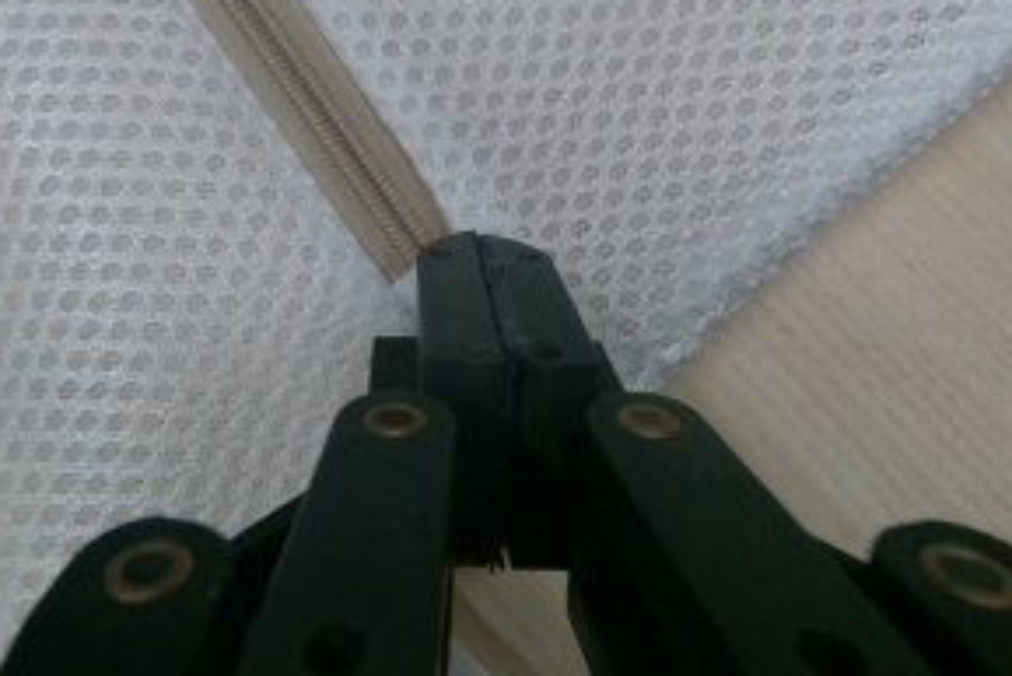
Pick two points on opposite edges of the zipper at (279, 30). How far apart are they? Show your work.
Real size ≈ 1.4 cm
Edge pixels: (235, 62), (307, 11)
Size in the image = √((307 - 235)² + (62 - 11)²) = 88 px
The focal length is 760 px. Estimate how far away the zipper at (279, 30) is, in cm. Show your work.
Distance from the camera = focal length · real size / size in the image = 760 · 1.4 / 88 = 12.1 cm
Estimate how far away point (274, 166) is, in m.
0.117
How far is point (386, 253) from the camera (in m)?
0.114
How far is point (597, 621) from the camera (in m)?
0.066
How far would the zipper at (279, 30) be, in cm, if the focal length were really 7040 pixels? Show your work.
Distance from the camera = focal length · real size / size in the image = 7040 · 1.4 / 88 = 112.0 cm
